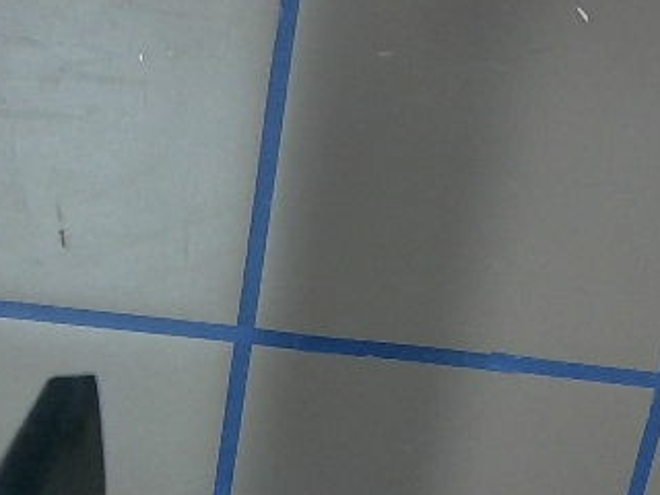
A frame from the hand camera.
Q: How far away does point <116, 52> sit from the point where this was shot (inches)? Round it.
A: Around 19in
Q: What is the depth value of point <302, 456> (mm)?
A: Around 567mm
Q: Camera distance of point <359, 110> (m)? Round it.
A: Around 0.50m
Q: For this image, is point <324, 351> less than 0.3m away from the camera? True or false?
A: False
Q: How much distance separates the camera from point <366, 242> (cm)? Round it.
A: Around 52cm
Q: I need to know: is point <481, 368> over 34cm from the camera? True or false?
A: True
